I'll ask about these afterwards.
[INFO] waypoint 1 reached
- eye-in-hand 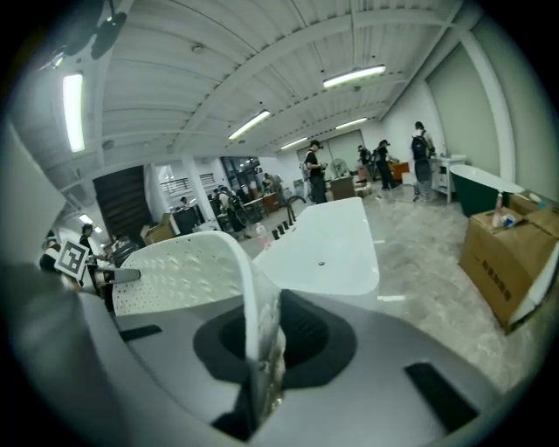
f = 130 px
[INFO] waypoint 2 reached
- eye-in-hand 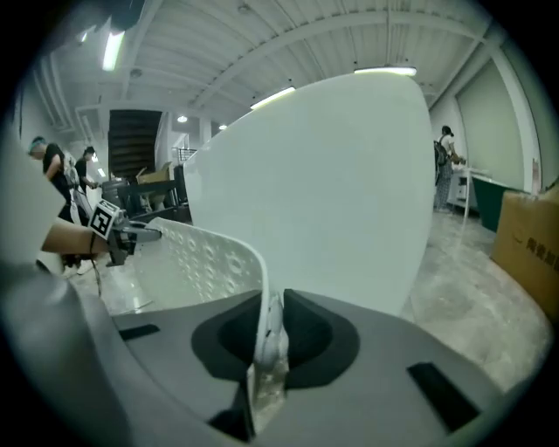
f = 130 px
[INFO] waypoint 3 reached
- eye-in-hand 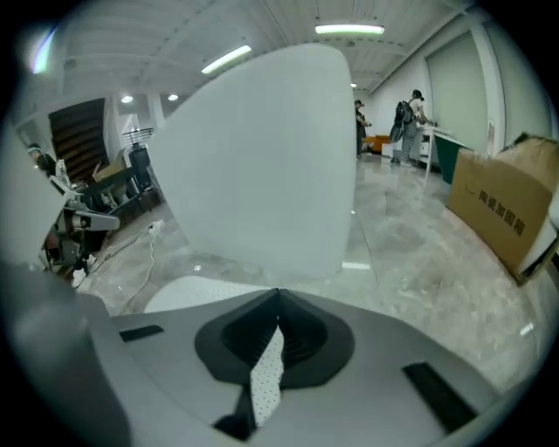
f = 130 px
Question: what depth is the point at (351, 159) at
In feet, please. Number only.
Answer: 0.8

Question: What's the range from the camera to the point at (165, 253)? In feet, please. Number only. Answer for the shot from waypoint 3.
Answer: 2.2

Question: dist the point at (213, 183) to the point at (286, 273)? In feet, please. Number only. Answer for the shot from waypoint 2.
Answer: 1.0

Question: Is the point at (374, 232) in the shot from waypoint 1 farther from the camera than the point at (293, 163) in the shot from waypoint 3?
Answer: yes

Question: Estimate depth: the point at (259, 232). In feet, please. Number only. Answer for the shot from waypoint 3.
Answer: 1.3

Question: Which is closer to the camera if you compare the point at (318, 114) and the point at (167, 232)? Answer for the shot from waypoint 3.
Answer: point at (318, 114)

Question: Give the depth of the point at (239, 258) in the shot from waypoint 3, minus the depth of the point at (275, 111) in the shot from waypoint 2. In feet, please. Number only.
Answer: 1.1

